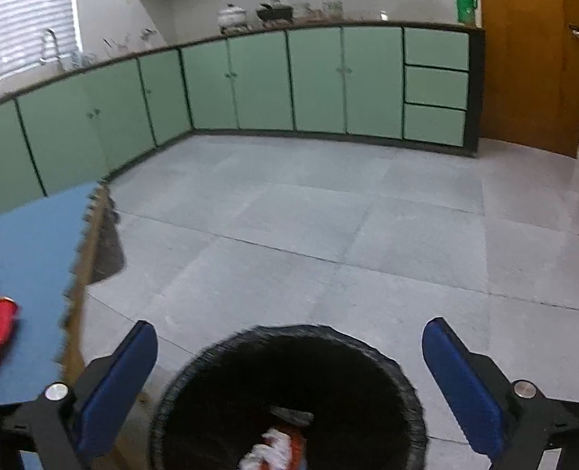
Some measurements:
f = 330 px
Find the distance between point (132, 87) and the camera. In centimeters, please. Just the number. 191.8
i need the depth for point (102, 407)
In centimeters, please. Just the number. 6.8
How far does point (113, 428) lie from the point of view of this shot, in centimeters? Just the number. 7.0
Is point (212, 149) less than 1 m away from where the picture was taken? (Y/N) N.
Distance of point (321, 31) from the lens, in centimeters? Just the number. 171.7
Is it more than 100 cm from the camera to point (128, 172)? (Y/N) Y.
